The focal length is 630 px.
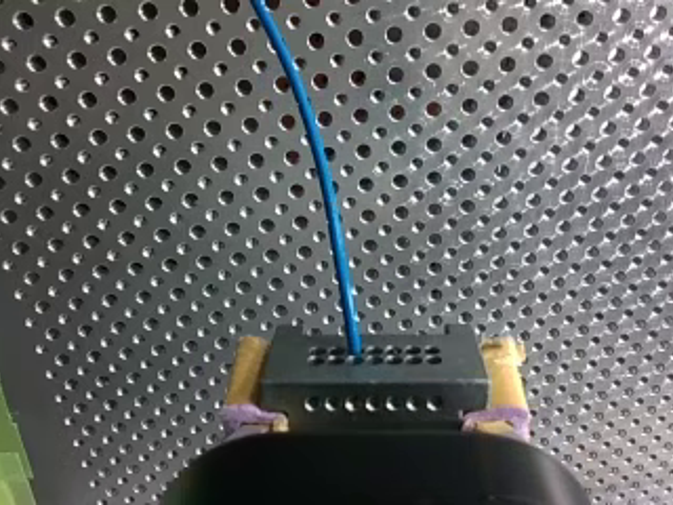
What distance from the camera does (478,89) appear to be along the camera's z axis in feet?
1.144

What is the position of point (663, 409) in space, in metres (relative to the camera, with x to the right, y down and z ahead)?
(0.249, 0.119, 0.469)

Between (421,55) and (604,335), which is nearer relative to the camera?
(421,55)

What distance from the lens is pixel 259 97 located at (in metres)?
0.345

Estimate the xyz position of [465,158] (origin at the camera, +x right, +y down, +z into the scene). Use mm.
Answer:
(75, -54, 366)

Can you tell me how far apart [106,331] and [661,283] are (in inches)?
14.21

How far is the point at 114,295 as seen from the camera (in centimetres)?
39.2

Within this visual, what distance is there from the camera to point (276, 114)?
1.146ft

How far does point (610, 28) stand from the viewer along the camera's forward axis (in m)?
0.333

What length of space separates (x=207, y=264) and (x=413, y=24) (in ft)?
0.599

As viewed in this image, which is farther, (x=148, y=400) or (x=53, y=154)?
(x=148, y=400)

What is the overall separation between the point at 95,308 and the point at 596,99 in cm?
31.9

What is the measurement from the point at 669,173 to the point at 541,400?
0.182 m

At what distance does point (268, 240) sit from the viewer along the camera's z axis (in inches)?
15.06

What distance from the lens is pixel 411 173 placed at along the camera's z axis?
369 millimetres

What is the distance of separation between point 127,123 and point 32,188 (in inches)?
2.60

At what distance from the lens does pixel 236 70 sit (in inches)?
13.26

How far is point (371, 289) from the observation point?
39.8 cm

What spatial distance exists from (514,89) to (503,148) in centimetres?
3.3

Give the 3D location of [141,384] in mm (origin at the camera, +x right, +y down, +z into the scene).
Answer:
(-128, 87, 424)
